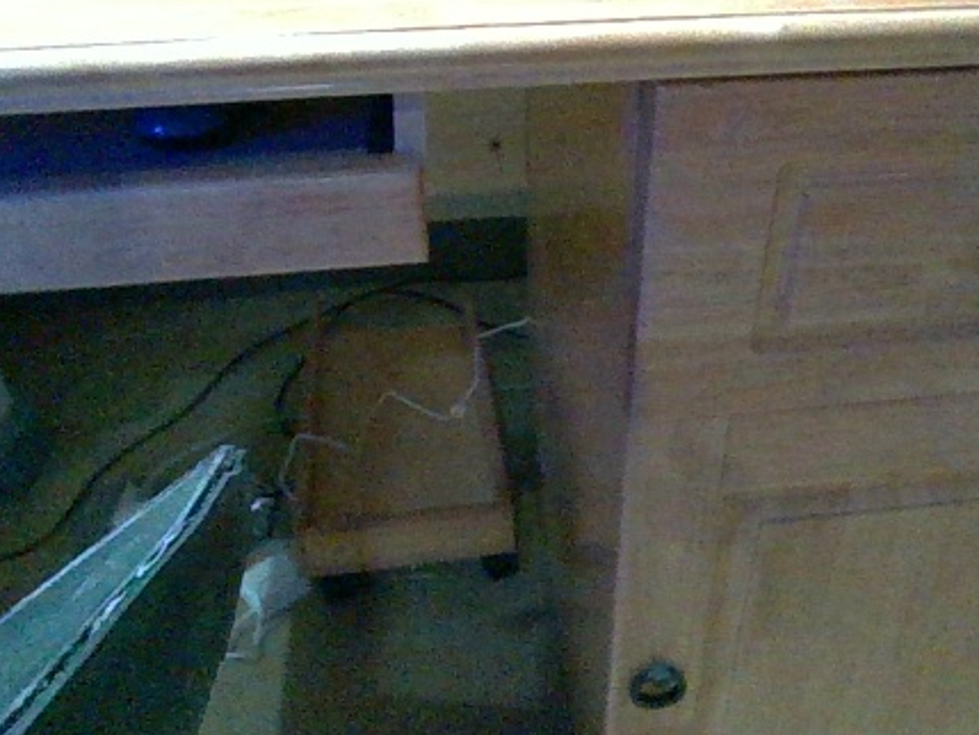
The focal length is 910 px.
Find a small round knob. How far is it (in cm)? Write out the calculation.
Pixel: (656, 685)
Endpoints: (628, 684), (685, 684)
Span in the image = 685 - 628 = 57 px
True span ≈ 4.2 cm
Depth = focal length * true span / span in the image = 910 * 4.2 / 57 = 67.1 cm
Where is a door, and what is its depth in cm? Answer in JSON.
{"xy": [836, 633], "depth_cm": 63.6}
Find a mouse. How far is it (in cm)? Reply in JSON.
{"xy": [185, 131], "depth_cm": 39.2}
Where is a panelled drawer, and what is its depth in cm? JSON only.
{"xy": [907, 245], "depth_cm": 45.4}
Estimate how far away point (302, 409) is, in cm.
130.6
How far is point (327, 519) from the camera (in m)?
1.138
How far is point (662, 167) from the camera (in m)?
0.415
